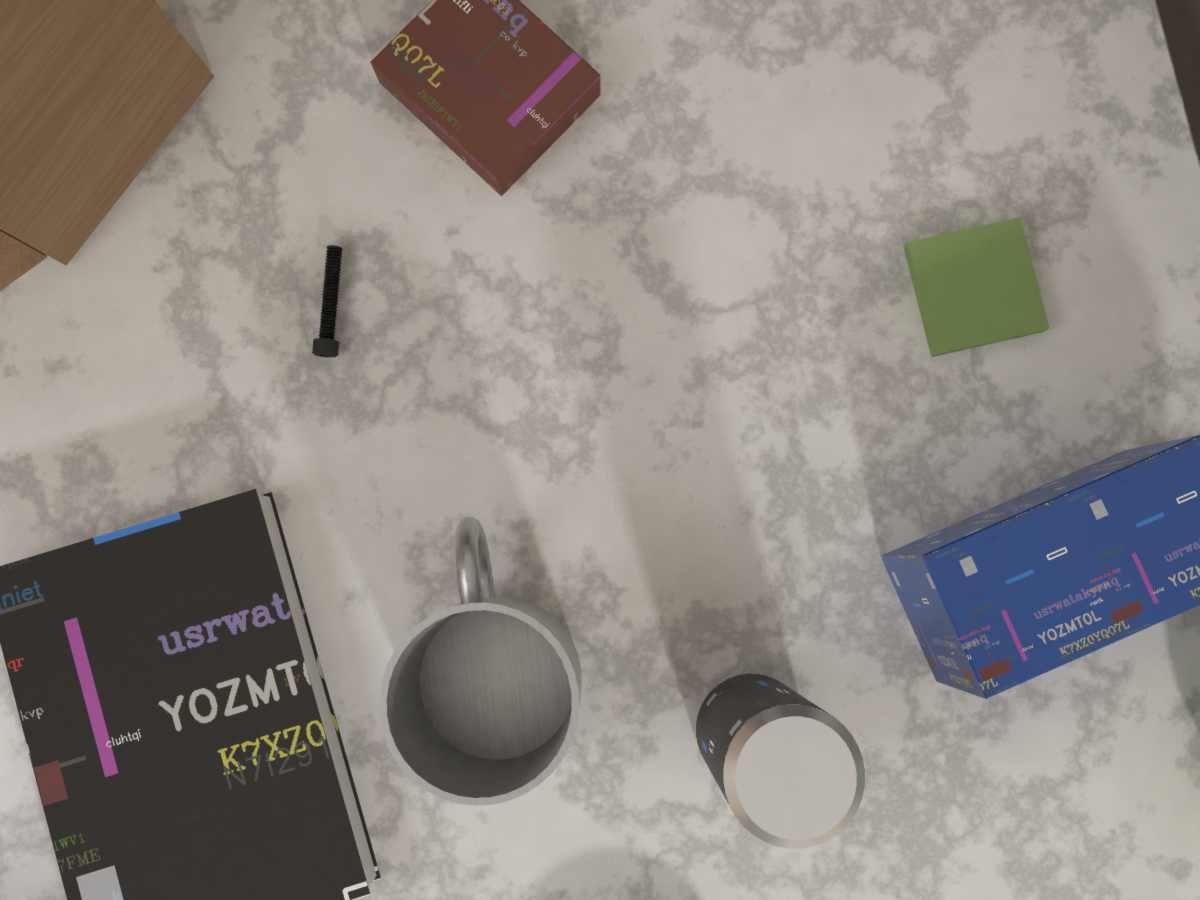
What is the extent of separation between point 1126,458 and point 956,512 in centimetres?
8.2

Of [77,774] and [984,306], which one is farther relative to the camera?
[984,306]

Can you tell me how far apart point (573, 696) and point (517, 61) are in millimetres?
302

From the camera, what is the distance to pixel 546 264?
61.0 cm

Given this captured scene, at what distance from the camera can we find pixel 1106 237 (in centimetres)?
61.3

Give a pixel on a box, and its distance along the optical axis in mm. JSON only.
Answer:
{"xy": [1056, 569], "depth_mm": 521}

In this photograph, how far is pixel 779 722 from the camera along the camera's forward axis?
459 millimetres

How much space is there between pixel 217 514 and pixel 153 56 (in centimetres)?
20.9

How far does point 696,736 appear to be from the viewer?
0.58 meters

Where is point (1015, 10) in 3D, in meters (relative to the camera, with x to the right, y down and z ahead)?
(0.209, -0.221, 0.623)

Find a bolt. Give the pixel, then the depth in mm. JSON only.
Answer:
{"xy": [329, 305], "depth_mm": 599}

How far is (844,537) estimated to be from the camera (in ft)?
1.97

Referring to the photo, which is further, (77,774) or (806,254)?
(806,254)

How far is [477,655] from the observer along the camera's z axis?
0.59 m

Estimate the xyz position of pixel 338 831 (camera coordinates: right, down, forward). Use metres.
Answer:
(-0.118, 0.172, 0.557)

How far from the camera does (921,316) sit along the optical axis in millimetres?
608

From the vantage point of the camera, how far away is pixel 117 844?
556mm

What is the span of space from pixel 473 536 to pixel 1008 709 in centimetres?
27.3
